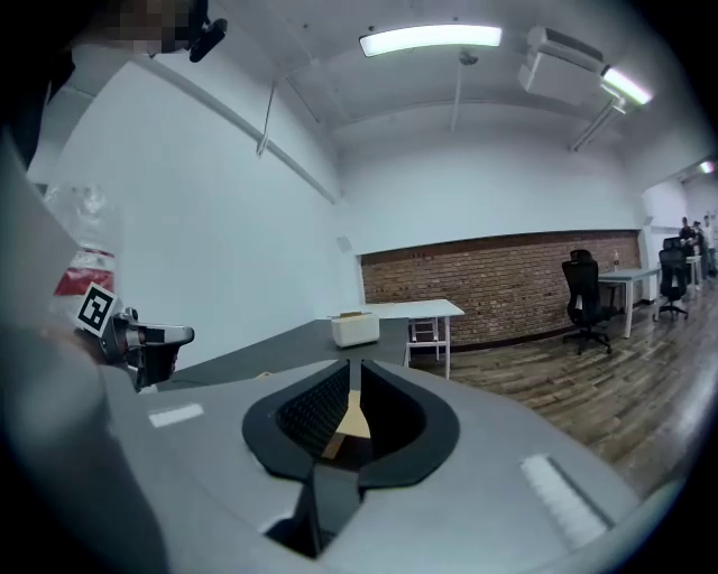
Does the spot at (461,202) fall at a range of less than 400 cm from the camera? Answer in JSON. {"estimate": true}
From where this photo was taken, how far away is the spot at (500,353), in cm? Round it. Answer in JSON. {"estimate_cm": 150}
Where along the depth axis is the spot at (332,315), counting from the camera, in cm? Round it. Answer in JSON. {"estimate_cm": 152}
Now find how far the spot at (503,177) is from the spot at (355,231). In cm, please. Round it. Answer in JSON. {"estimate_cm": 201}
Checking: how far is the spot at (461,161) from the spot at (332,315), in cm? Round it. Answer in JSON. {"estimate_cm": 236}
